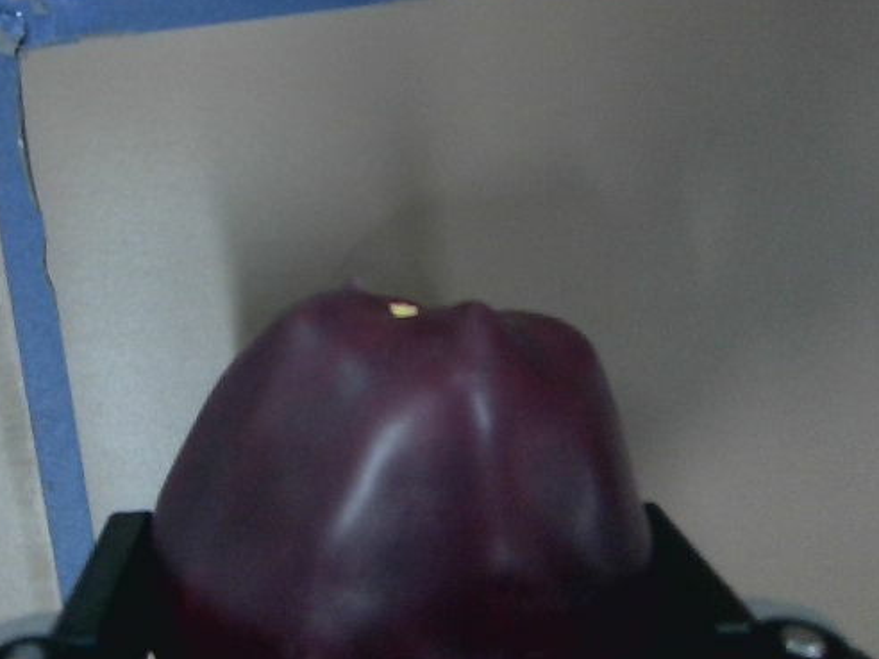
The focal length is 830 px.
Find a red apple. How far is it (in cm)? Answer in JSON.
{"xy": [399, 484], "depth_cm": 13.8}
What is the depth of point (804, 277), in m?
0.159
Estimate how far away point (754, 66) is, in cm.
15.4
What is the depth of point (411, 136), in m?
0.162
